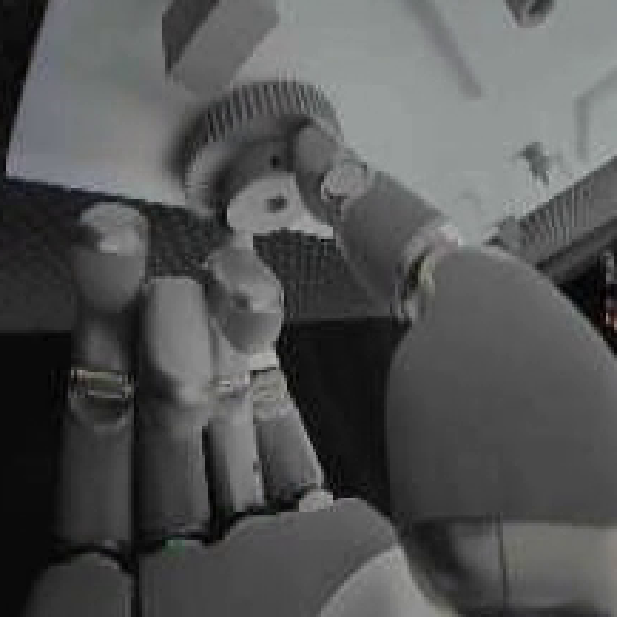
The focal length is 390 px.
Compute the norm of the vector from the surface at [314, 81] to the surface at [220, 186]. -> approx. 46mm
depth check: the surface at [311, 92] vs the surface at [49, 245], which is farther -> the surface at [49, 245]
small toothed gear visible? Yes or no? -> yes
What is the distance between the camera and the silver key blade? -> I'd need a view that shows the silver key blade, and this one doesn't.
